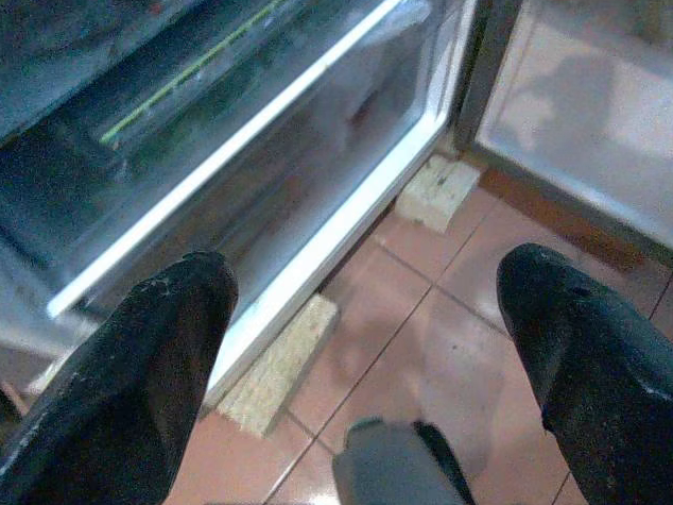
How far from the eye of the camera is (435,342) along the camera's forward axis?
0.649 m

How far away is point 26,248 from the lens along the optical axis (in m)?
0.267

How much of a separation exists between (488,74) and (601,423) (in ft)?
1.794

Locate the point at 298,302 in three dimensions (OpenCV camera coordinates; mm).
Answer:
(-48, 65, 558)

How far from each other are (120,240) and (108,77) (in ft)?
0.427

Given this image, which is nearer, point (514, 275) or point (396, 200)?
point (514, 275)

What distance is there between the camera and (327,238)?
1.834ft

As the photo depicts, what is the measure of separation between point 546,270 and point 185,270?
0.235ft

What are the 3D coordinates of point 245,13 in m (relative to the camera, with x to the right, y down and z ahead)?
(-0.073, -0.192, 0.344)

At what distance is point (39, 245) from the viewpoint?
0.268m

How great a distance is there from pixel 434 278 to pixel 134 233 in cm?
50.9

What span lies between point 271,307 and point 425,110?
34.8 centimetres

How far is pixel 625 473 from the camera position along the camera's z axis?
0.060 meters

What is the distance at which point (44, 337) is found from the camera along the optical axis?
0.242 metres

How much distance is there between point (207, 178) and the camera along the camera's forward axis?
0.933 feet

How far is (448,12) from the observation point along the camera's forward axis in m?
0.437

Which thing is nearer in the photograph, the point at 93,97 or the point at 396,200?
the point at 93,97

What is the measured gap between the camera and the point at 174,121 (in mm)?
300

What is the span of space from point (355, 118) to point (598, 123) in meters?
0.273

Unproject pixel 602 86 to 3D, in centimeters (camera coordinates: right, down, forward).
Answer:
(27.5, -17.2, 43.9)

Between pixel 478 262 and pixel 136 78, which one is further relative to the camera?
pixel 478 262

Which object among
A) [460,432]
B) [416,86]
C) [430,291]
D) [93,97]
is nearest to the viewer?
[93,97]

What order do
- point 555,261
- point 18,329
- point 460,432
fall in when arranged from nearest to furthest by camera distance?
point 555,261 → point 18,329 → point 460,432
